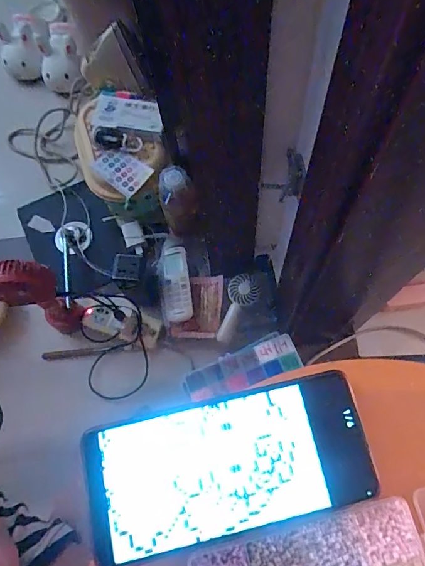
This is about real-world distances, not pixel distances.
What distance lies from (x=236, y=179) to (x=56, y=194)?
398mm

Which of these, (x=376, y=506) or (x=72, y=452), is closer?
(x=376, y=506)

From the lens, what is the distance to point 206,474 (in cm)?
22.4

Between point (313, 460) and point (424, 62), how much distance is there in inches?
14.97

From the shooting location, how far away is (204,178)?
643 millimetres

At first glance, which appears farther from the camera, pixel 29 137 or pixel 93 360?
pixel 29 137

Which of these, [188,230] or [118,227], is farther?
[118,227]

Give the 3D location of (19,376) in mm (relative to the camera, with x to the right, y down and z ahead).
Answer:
(-335, 164, 695)

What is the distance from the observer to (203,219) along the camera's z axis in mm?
682

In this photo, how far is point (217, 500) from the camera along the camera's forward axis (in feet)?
0.721

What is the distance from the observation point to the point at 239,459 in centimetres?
22.7

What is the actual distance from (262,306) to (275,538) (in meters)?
0.445

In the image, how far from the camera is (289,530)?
0.214m

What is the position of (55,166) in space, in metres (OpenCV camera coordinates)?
(-0.320, -0.237, 0.842)

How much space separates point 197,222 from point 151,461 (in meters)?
0.504

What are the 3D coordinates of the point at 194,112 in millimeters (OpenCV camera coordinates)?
(-27, -273, 650)

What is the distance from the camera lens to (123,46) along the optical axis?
690 millimetres

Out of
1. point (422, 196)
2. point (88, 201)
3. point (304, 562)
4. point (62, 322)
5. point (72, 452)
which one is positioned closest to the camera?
point (304, 562)

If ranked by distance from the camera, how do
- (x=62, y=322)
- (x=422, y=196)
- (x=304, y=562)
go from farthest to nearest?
(x=62, y=322) → (x=422, y=196) → (x=304, y=562)

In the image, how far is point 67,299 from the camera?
687 millimetres

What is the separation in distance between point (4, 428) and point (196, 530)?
564mm

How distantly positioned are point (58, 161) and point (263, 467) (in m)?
0.795

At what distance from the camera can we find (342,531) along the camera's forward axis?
0.700ft
